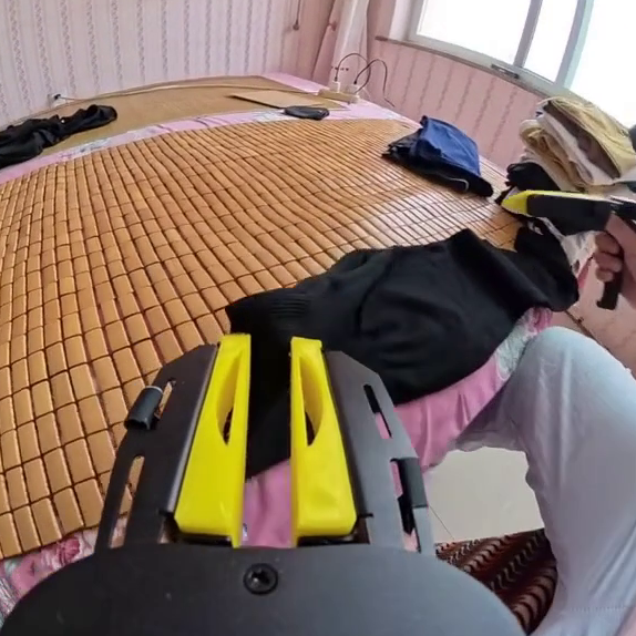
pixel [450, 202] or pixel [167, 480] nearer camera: pixel [167, 480]
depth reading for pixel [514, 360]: 36 cm
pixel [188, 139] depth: 60 cm
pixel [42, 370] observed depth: 20 cm
